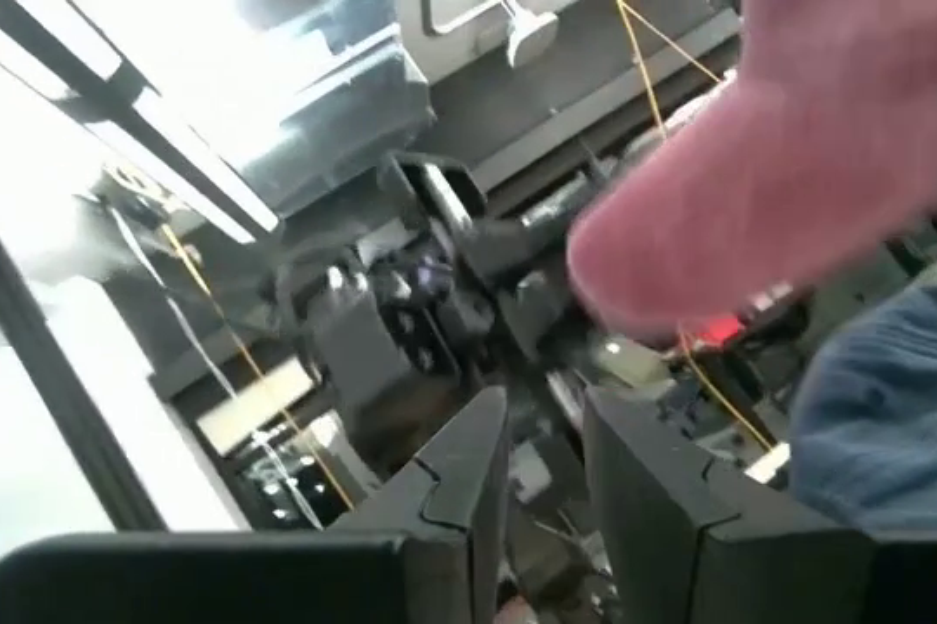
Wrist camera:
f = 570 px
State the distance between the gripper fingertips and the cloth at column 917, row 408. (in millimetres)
241mm.
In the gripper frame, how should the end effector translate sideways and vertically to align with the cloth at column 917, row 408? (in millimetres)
Right: 185mm, down: 78mm.
